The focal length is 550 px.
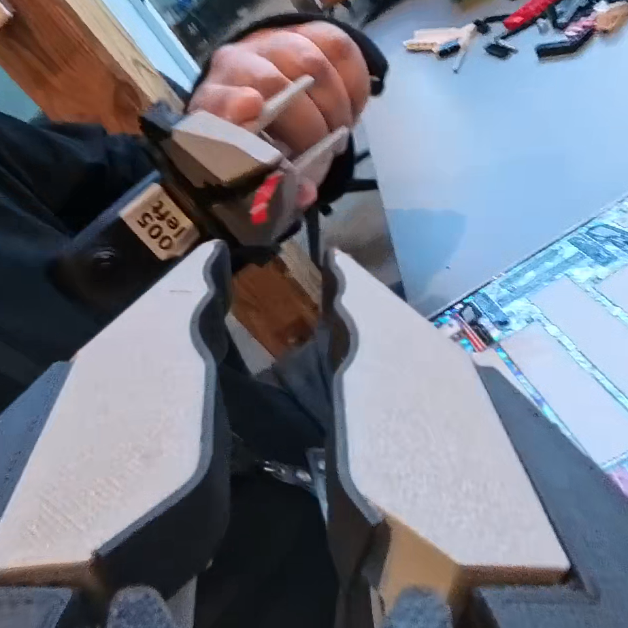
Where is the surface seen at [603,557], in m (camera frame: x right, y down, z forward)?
(0.034, 0.029, 0.068)

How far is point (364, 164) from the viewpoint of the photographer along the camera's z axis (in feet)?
6.687

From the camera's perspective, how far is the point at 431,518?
0.231 ft

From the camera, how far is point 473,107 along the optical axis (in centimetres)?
49.4

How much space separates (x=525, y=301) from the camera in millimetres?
303

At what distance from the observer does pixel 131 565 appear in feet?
0.210

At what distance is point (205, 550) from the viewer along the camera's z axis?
7.3 centimetres

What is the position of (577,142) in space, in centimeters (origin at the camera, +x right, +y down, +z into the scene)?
(17.2, -11.3, 37.4)

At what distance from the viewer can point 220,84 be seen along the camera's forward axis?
0.820 feet

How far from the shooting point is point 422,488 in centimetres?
7.4

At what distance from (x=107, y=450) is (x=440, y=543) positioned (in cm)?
4.6

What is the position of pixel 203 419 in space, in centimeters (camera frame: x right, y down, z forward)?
(-1.7, 1.6, 8.2)

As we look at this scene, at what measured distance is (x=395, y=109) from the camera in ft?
1.951

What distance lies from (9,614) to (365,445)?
4.8 cm
